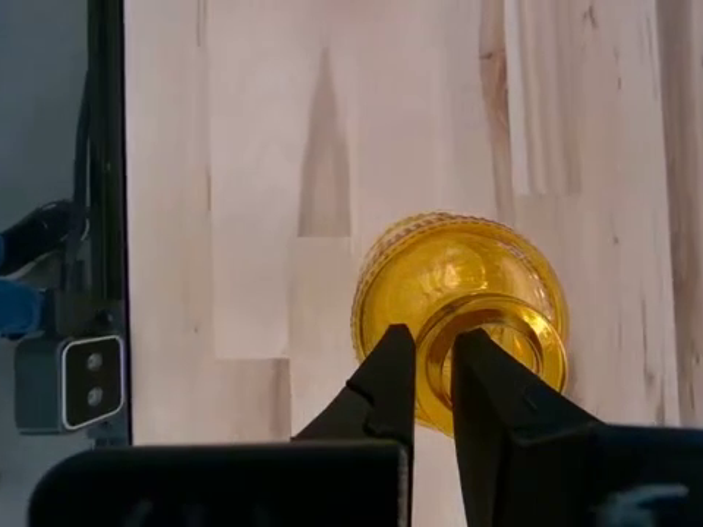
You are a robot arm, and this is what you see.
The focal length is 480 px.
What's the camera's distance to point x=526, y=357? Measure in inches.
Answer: approx. 4 in
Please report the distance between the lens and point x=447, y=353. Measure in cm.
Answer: approx. 10 cm
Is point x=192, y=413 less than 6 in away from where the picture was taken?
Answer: no
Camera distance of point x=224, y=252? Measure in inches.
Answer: approx. 11 in
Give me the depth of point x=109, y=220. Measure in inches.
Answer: approx. 12 in
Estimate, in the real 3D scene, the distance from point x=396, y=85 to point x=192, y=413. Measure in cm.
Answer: approx. 23 cm
